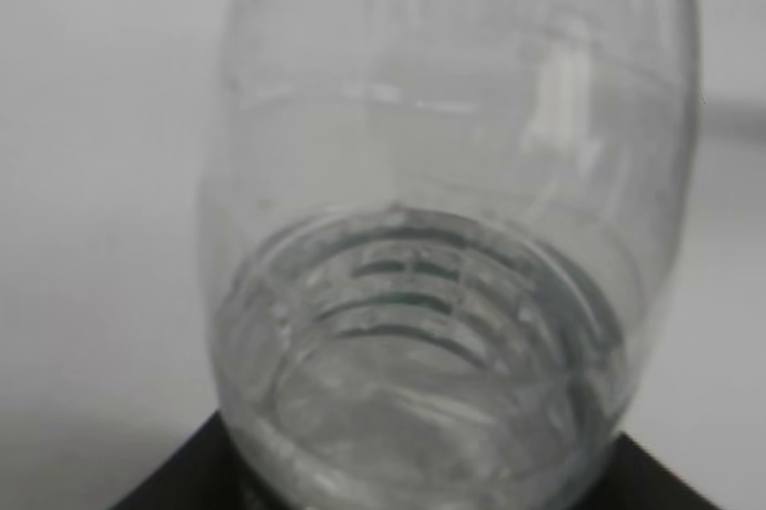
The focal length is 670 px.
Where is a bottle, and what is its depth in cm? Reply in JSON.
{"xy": [443, 190], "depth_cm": 29.7}
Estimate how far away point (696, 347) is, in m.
0.224
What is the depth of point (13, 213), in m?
0.259
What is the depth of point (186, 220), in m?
0.263
